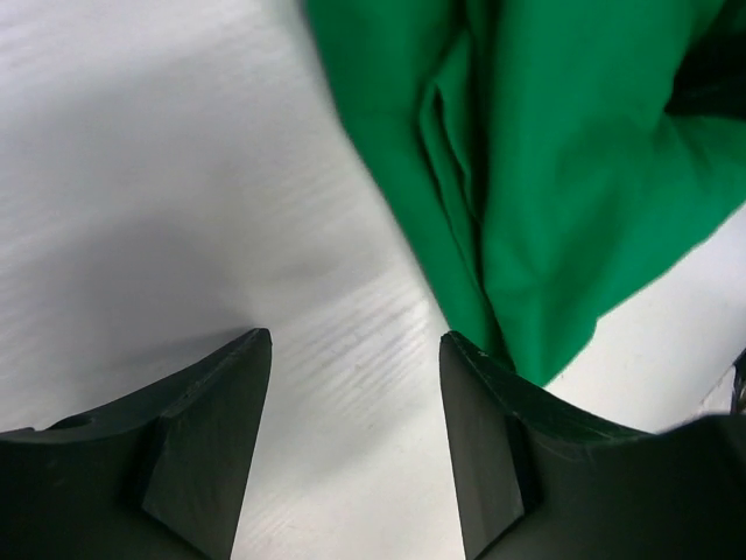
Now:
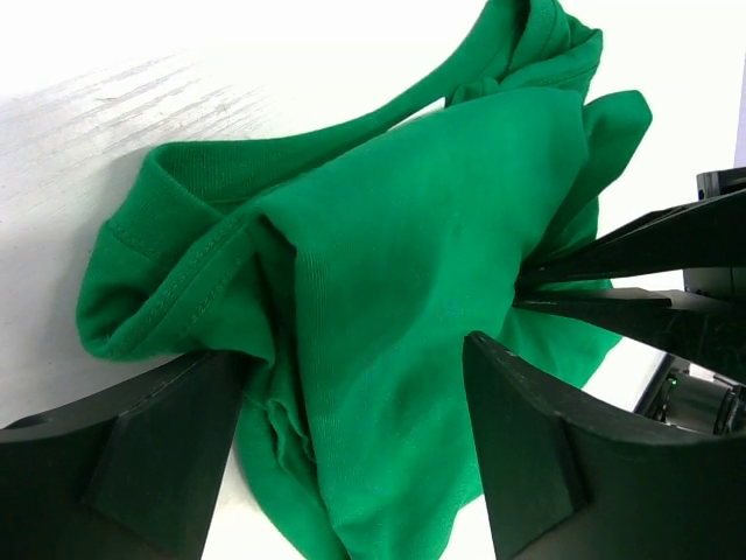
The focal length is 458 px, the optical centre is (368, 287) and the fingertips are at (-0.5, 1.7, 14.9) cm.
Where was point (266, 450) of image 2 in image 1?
[427, 192]
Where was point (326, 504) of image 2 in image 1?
[483, 269]
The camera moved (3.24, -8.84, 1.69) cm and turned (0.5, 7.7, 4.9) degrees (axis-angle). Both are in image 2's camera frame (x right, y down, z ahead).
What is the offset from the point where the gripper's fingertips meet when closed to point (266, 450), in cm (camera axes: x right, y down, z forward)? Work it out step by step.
Same point in image 1: (427, 192)
Lens distortion: small
Without the rotation = (427, 192) rotated by (-0.5, -7.7, -4.9) degrees = (357, 195)
Shift in y = 195 - 450 = -255 px
Pixels from centre = 195 - 287 = -92 px
Depth = (focal length * move down - pixels from centre * move ahead) / shift = (458 * (-8.84) - (-92) * 1.69) / (-255) = (-4048.72 - (-155.48)) / (-255) = -3893.24 / (-255) = 15.3 cm
Right of the camera = (x - centre x) * depth / focal length = (266 - 368) * 15.3 / 458 = -3.4 cm
Down from the camera = (y - centre y) * depth / focal length = (450 - 287) * 15.3 / 458 = 5.4 cm
From the fingertips = (right, down, depth) - fingertips = (-3.4, 5.4, 15.3) - (-0.5, 1.7, 14.9) = (-2.9, 3.7, 0.4) cm
Would closing now pinch that exact spot? no
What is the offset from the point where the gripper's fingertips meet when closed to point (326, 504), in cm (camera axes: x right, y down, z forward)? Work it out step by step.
Same point in image 1: (483, 269)
Lens distortion: small
Without the rotation = (483, 269) rotated by (-0.5, -7.7, -4.9) degrees = (418, 266)
Shift in y = 266 - 504 = -238 px
Pixels from centre = 266 - 287 = -21 px
Depth = (focal length * move down - pixels from centre * move ahead) / shift = (458 * (-8.84) - (-21) * 1.69) / (-238) = (-4048.72 - (-35.49)) / (-238) = -4013.23 / (-238) = 16.9 cm
Right of the camera = (x - centre x) * depth / focal length = (326 - 368) * 16.9 / 458 = -1.5 cm
Down from the camera = (y - centre y) * depth / focal length = (504 - 287) * 16.9 / 458 = 8.0 cm
From the fingertips = (right, down, depth) - fingertips = (-1.5, 8.0, 16.9) - (-0.5, 1.7, 14.9) = (-1.0, 6.3, 2.0) cm
Would closing now pinch that exact spot? no
